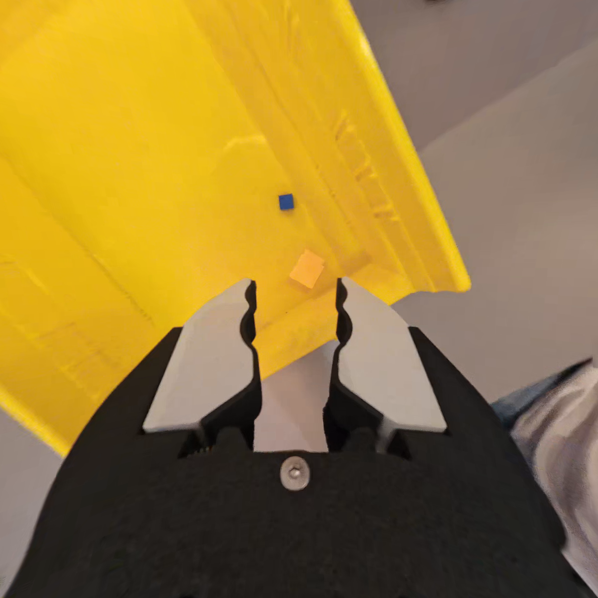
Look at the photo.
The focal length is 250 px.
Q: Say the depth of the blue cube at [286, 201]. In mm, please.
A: approximately 183 mm
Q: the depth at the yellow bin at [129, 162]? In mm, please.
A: approximately 182 mm
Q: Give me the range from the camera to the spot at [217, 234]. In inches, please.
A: approximately 7.8 in
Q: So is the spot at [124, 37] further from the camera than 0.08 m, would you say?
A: yes
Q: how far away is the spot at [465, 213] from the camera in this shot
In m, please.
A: approximately 0.201 m
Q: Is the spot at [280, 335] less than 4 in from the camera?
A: no
